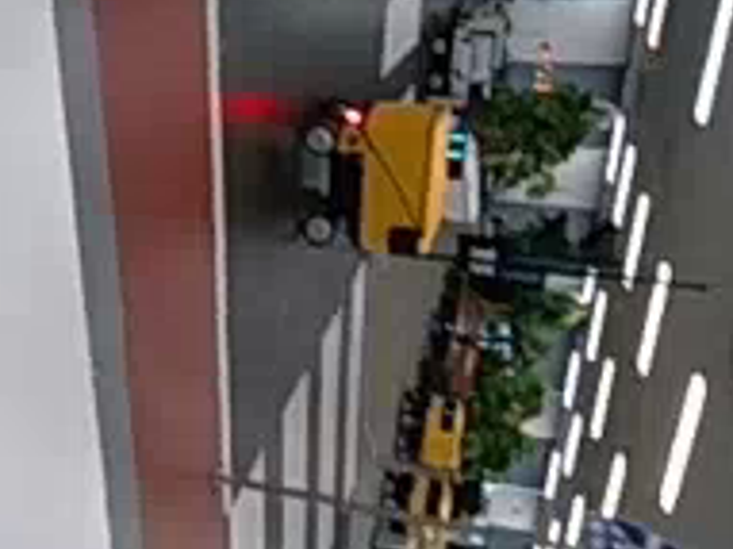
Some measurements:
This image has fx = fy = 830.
What depth does the camera see the spot at pixel (x=389, y=431) at in meters? Digits only.

9.53

Length of the straight line joining the spot at pixel (x=673, y=527) and the spot at pixel (x=558, y=374) in meters? Digits only.

6.48

What's the distance to the spot at pixel (x=558, y=374) from the camera position in meters? Digits only.

13.49

Compared with the spot at pixel (x=366, y=178), is the spot at pixel (x=166, y=412) closer to the camera?

yes

